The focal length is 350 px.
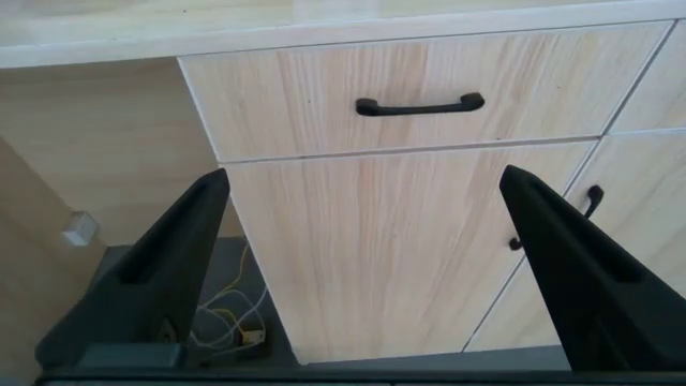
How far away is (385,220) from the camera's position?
1.860ft

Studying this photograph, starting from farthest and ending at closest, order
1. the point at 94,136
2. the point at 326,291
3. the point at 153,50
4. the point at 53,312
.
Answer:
the point at 53,312 > the point at 94,136 > the point at 326,291 > the point at 153,50

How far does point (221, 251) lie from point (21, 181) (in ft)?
1.931

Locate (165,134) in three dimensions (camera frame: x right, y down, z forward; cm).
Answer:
(-47.0, -15.6, 92.4)

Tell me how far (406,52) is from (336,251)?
384 mm

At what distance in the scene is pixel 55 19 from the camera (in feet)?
1.078

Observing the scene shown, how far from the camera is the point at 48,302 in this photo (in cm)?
103.9

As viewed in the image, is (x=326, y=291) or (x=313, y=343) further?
(x=313, y=343)

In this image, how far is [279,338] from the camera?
3.520ft

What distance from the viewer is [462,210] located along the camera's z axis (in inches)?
22.49

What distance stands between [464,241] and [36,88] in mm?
998

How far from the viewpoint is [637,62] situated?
0.379 m

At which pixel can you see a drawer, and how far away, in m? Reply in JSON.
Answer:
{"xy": [322, 102], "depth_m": 0.367}

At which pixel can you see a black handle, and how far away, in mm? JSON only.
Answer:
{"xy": [419, 109], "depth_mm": 373}

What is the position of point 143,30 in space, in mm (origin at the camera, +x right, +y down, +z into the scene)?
(-179, -146, 311)

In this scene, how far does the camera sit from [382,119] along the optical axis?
15.55 inches

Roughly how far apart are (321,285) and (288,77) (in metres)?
0.477

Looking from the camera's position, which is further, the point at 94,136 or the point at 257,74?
the point at 94,136

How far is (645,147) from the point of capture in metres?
0.503
